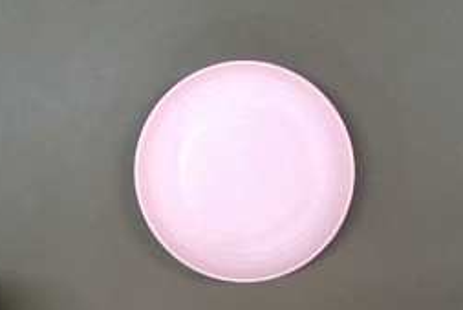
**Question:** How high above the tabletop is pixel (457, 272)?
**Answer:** 0.000m

